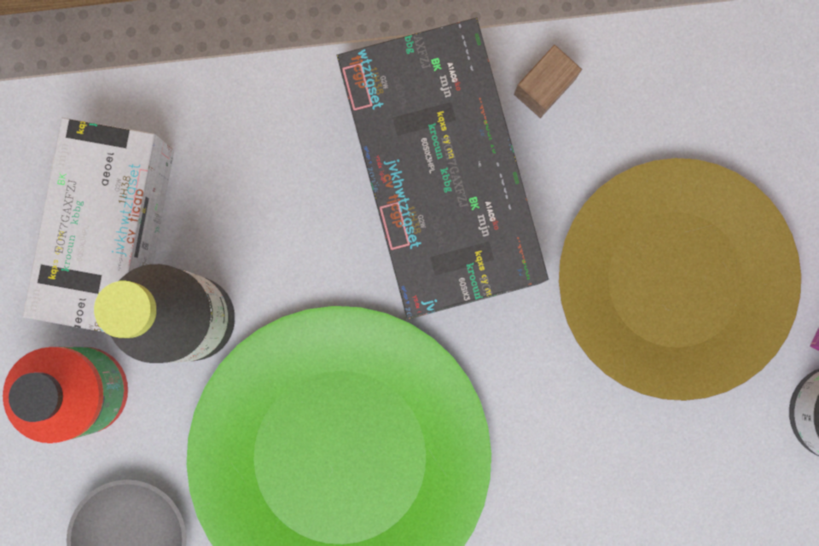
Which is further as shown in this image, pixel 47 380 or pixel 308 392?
pixel 308 392

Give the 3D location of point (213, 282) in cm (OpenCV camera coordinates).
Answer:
(-13.5, 0.7, 91.3)

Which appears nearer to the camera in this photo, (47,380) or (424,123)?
(47,380)

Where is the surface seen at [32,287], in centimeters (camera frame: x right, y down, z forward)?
(-24.4, 1.0, 85.9)

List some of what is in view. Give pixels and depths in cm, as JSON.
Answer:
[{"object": "box", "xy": [95, 217], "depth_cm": 86.2}]

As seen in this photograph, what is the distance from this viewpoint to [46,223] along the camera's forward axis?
861 mm

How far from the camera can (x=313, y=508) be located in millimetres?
922

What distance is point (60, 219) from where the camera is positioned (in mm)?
862

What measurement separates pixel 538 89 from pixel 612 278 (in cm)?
14.3

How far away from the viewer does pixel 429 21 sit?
62.93 inches

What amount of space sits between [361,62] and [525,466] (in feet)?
0.99

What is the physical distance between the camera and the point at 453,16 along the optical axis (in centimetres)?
159.9

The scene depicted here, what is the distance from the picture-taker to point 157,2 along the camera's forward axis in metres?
1.60

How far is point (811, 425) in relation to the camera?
878mm

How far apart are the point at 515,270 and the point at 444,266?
0.152 ft

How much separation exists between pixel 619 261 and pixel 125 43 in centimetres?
86.8

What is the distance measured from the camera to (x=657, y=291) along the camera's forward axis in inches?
36.64

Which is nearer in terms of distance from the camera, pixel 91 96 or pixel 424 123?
pixel 424 123
